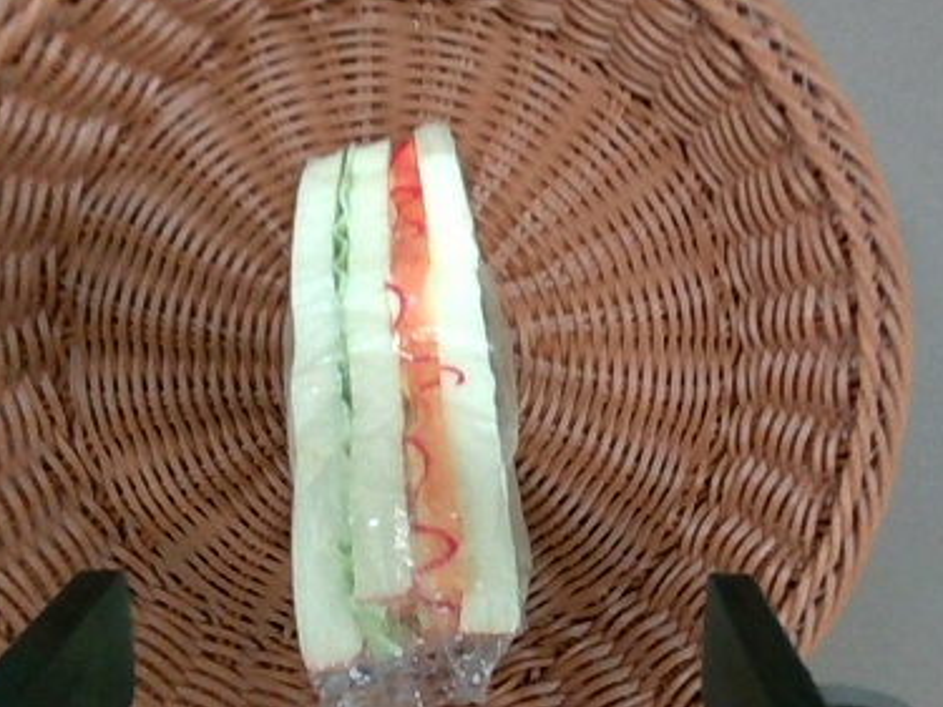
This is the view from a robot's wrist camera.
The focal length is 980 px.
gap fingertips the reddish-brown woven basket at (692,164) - 19 cm
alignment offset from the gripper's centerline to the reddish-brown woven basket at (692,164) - right by 8 cm, up by 6 cm
